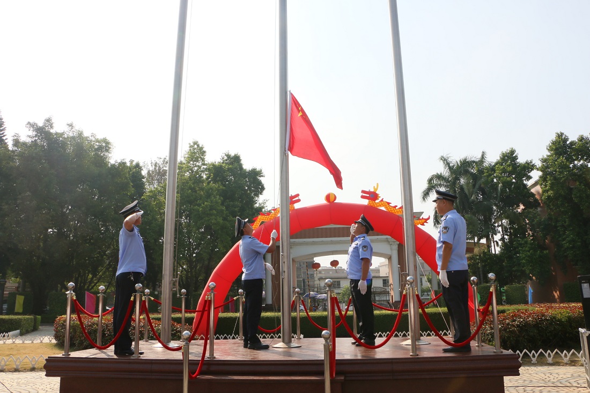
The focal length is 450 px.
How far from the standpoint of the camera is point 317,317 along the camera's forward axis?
13.0 meters

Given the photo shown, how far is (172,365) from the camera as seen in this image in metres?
4.72

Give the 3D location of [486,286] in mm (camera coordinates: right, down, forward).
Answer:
(9214, 4342, 21766)

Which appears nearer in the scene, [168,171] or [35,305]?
[168,171]

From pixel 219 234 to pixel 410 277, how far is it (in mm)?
21302

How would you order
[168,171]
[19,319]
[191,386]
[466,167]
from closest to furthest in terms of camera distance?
1. [191,386]
2. [168,171]
3. [19,319]
4. [466,167]

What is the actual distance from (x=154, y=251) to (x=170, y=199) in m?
20.5

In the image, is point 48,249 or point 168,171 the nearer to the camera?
point 168,171

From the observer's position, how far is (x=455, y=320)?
4891 mm

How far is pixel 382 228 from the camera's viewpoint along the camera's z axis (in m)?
10.9

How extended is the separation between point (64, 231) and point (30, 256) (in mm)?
2109

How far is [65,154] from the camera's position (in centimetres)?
2447

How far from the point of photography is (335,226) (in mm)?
22609

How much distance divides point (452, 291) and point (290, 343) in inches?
84.1

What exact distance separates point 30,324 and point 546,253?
25571 mm

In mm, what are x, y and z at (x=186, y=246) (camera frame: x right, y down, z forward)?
(-6086, 2839, 25438)

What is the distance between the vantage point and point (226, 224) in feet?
83.9

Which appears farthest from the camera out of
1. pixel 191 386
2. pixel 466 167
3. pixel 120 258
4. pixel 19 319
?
pixel 466 167

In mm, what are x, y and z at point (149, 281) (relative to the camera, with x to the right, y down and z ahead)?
(-9405, 5493, 29281)

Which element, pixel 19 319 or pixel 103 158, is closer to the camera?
pixel 19 319

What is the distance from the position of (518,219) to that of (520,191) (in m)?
1.99

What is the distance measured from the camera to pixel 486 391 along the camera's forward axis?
174 inches

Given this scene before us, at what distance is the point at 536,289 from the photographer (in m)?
28.6
